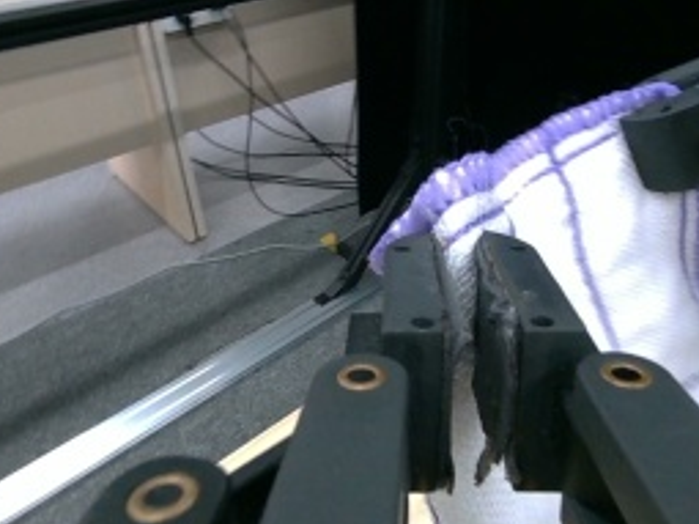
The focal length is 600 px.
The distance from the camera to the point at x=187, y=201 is 5.3 feet.
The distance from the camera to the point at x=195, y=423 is 4.1 feet.
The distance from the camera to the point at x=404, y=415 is 0.2 feet.
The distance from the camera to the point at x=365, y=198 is 5.1 feet.
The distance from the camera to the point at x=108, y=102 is 4.6 feet.
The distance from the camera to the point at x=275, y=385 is 4.3 feet.
